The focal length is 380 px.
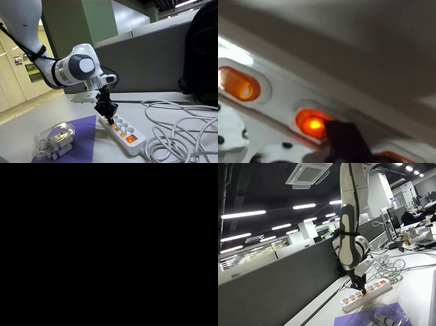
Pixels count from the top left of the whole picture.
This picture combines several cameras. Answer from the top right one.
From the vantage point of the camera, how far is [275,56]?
0.573 feet

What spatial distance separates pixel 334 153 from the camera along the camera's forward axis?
137 millimetres

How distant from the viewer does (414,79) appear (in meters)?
0.204

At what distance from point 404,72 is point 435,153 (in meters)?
0.045

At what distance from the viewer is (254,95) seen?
16.5 cm

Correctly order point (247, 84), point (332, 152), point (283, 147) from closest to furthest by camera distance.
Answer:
point (332, 152), point (247, 84), point (283, 147)

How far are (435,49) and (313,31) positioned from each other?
0.202 ft

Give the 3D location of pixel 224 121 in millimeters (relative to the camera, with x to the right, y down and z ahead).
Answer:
(-52, 20, 185)

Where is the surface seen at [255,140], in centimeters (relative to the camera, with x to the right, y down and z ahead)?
(-3.3, 2.8, 17.2)

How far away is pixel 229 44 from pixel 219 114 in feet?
0.139

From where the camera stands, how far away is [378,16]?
193mm

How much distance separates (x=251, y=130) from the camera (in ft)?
0.558

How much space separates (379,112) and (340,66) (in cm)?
3.4

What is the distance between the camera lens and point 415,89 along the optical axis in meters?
0.206

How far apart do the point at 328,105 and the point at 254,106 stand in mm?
34

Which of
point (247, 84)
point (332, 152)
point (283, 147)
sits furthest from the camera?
point (283, 147)

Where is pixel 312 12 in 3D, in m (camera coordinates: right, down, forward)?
(-0.008, -0.035, 0.192)

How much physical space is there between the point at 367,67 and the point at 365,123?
0.039 m

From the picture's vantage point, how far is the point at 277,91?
0.167m

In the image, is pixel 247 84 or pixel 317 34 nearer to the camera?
pixel 247 84

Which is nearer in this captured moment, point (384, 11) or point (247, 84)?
point (247, 84)

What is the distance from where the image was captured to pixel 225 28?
17.2cm

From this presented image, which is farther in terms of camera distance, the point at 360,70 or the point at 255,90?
the point at 360,70
